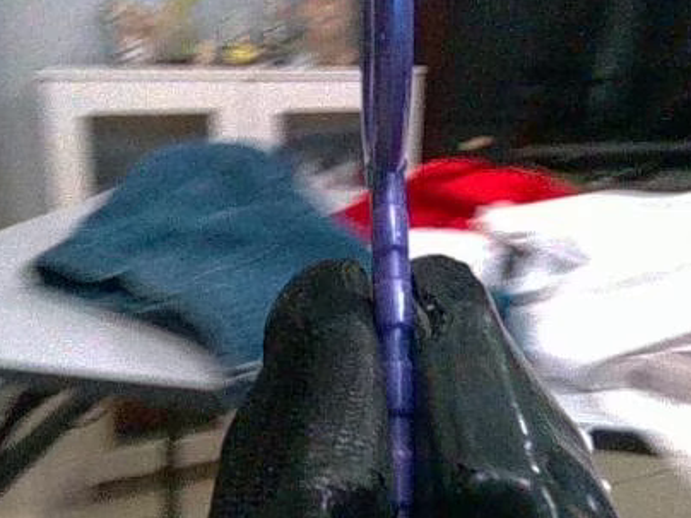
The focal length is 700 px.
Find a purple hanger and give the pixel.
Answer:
(383, 93)

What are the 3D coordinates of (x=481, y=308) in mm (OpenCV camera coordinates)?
(16, 6, 81)

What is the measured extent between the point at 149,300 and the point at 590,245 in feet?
1.03

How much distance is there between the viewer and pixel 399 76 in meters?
0.09

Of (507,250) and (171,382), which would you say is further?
(507,250)

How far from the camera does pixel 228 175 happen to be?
0.62 m

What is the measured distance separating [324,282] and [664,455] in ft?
1.18

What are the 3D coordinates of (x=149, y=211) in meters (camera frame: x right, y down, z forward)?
(-0.172, -0.042, 0.604)

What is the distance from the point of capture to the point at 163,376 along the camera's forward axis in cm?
43.1

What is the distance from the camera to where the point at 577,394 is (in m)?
0.42

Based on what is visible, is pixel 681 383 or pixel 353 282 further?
pixel 681 383

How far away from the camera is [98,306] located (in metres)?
0.53

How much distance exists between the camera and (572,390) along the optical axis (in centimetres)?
42.4

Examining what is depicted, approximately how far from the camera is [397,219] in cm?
8.8

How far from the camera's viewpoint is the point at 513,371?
71 mm

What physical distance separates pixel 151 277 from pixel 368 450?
0.47 metres

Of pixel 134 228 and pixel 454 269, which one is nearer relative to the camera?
pixel 454 269
